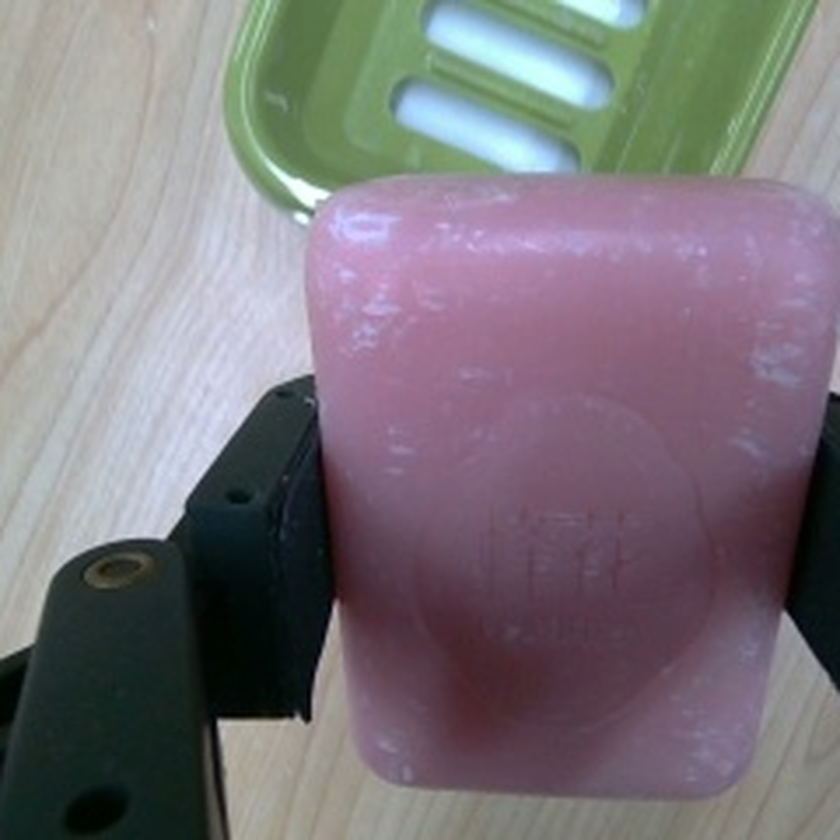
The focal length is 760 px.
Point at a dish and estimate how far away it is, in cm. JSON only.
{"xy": [502, 82], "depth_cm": 15.8}
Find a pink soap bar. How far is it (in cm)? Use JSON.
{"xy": [572, 488], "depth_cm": 7.5}
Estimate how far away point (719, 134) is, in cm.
13.7
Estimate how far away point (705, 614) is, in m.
0.080
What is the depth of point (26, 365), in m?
0.176
